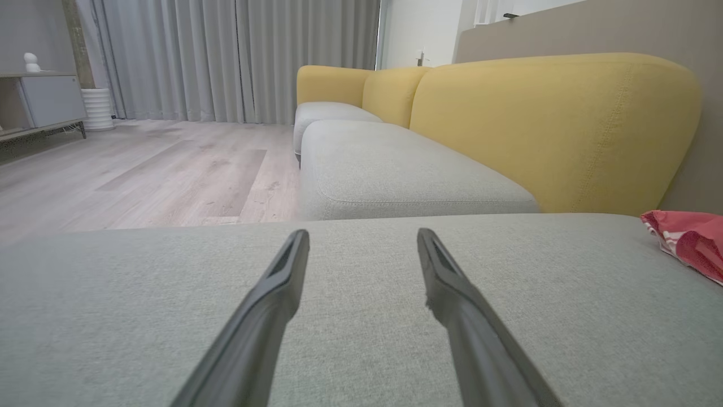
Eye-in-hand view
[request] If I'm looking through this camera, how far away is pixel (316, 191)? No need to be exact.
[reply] 61 cm
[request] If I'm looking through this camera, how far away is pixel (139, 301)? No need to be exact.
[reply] 21 cm
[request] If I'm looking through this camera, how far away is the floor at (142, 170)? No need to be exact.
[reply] 156 cm
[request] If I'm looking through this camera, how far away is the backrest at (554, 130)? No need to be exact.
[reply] 67 cm
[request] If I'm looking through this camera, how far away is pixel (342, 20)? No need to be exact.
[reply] 304 cm
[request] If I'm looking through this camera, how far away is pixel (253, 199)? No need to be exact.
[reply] 132 cm
